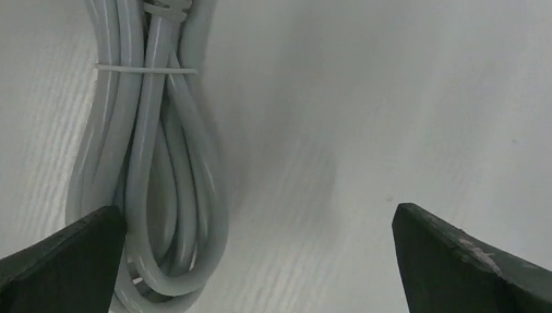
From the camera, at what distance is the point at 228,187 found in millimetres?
188

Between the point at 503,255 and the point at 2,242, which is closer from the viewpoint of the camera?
the point at 503,255

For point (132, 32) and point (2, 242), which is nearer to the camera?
point (132, 32)

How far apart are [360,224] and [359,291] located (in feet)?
0.099

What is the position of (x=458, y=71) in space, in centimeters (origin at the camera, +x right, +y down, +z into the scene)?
(7.6, -3.5, 19.8)

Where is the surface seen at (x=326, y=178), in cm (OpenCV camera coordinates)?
(2.1, 0.9, 19.5)

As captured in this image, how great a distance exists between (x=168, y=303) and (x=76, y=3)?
0.115 m

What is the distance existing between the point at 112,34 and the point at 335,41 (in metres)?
0.085

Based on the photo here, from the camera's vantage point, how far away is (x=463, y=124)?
0.202 meters

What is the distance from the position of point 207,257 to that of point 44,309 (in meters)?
0.083

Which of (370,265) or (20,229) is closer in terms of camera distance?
(20,229)

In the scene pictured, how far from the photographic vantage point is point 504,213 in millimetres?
211

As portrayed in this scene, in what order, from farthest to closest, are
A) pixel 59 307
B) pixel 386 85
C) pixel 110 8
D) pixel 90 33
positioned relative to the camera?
1. pixel 386 85
2. pixel 90 33
3. pixel 110 8
4. pixel 59 307

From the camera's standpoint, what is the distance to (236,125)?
0.185 metres

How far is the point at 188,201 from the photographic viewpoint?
170 millimetres

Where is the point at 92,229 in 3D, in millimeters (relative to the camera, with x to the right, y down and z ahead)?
(-48, 19, 122)

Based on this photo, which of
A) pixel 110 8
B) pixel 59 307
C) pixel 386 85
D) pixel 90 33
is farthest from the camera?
pixel 386 85

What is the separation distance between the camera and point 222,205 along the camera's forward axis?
17.4cm

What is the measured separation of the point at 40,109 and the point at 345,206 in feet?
0.409

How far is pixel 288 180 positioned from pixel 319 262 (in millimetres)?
38

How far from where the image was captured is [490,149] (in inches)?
8.08

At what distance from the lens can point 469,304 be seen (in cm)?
9.7

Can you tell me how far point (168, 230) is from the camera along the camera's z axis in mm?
169
